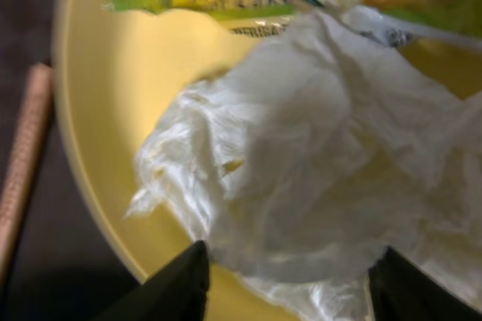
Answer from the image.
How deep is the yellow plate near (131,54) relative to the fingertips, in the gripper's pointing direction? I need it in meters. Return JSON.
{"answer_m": 0.034}
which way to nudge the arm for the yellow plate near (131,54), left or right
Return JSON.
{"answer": "left"}
